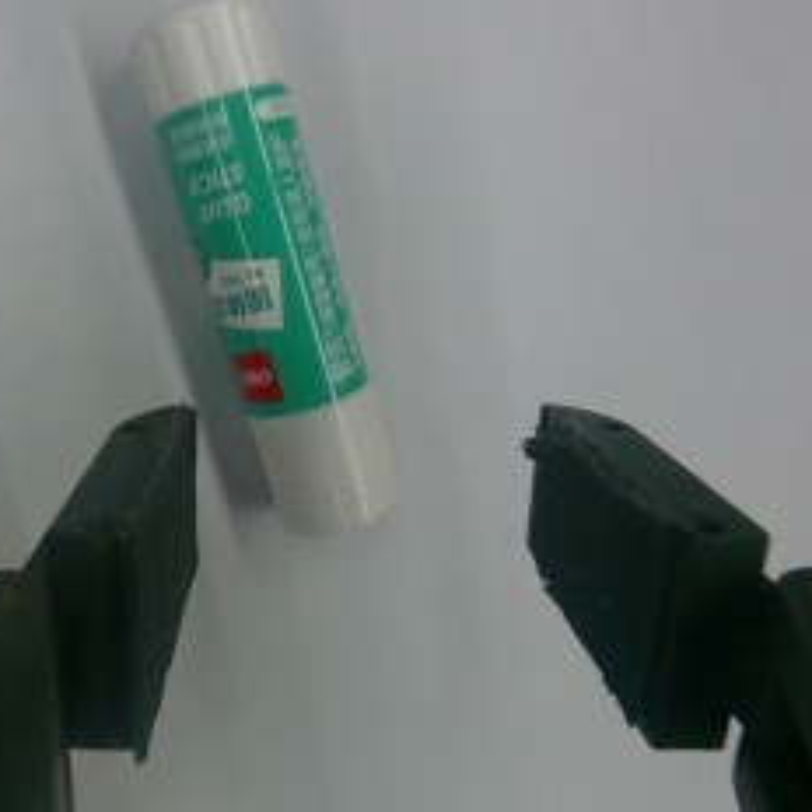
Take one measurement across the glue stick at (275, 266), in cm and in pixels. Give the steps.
Physical span: about 2.3 cm
Opposite edges: (208, 288), (331, 249)
Span in pixels = sqrt((331 - 208)^2 + (288 - 249)^2) = 129 px
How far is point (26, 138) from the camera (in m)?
0.135
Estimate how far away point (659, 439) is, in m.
0.210
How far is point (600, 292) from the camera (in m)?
0.195
